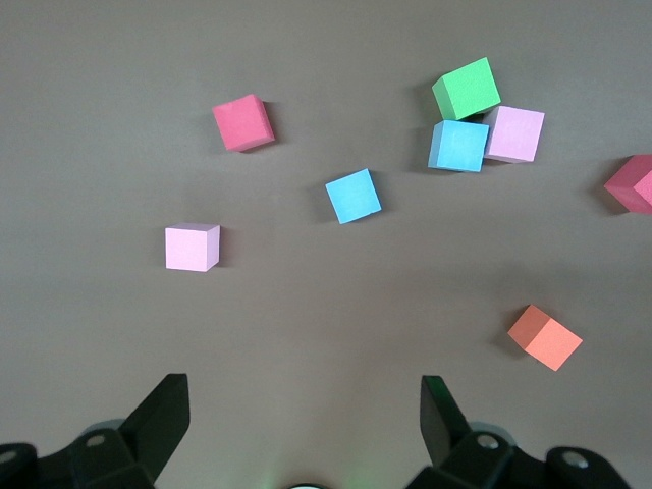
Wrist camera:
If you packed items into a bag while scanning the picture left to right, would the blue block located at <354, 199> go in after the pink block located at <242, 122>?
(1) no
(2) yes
(2) yes

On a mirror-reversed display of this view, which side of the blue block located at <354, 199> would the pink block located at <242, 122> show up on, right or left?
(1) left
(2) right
(2) right

